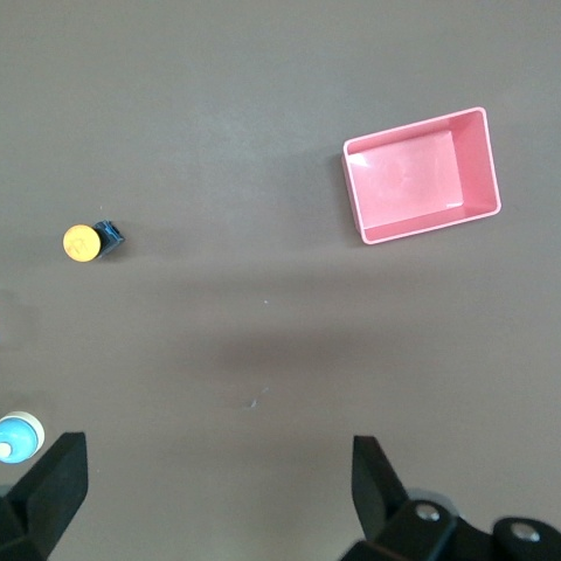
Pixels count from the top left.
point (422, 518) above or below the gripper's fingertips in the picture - Below
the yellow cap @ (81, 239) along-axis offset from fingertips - 320 mm
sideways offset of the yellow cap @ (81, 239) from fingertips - Left by 167 mm
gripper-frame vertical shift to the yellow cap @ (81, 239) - Up by 69 mm
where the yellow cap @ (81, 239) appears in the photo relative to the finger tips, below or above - Above
